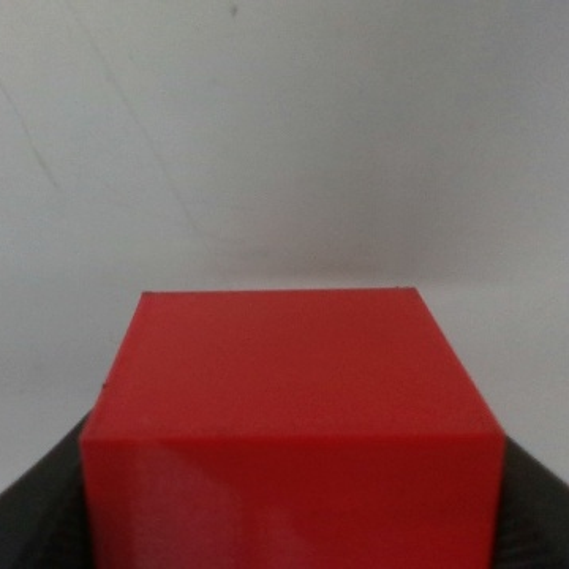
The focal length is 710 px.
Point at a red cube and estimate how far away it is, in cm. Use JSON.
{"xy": [288, 427], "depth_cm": 9.0}
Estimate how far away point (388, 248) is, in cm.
16.8
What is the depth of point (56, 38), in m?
0.165
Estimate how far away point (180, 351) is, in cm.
11.0
